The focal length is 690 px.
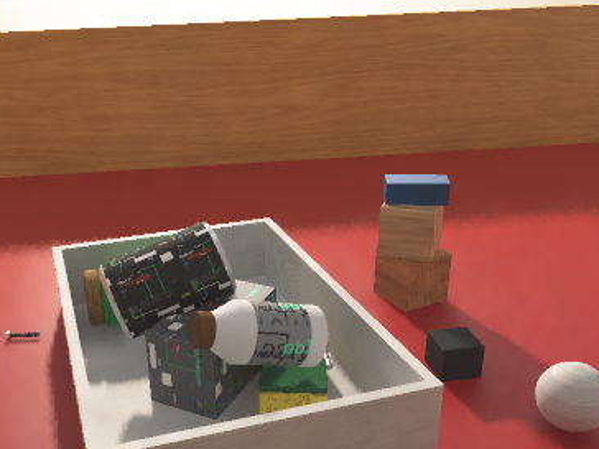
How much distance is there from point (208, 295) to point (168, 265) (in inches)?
1.78

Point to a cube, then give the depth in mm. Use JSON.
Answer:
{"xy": [410, 231], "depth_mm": 760}

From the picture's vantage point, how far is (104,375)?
0.65 metres

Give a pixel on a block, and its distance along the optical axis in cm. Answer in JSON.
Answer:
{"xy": [417, 189], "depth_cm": 76.0}

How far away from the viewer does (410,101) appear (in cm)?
136.5

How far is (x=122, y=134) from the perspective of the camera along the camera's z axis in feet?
4.20

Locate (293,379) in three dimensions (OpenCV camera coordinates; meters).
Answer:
(-0.005, 0.131, 0.585)

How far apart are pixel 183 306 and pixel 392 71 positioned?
856 mm

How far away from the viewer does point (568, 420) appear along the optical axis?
56.8 centimetres

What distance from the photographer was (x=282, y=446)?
1.584ft

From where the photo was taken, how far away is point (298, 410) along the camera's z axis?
0.48 m

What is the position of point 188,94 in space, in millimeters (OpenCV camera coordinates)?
(-205, -239, 1278)

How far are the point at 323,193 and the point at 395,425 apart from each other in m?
0.69

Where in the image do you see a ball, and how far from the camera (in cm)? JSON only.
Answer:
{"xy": [573, 397], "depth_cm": 56.4}

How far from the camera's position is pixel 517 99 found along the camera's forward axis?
4.612 ft

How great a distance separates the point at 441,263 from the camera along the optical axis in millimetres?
787
